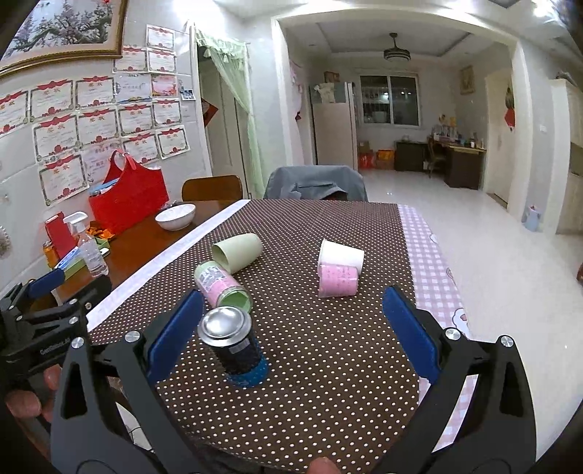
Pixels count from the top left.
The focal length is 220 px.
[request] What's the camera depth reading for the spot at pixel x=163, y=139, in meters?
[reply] About 1.24 m
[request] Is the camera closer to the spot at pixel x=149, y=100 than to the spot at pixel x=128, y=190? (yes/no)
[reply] No
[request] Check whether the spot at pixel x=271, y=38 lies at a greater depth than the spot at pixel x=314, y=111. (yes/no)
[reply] No
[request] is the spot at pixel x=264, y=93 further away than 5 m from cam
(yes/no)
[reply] No
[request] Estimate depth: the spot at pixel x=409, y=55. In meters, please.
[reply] About 2.46 m
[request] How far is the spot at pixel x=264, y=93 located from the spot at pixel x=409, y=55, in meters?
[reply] About 2.51 m
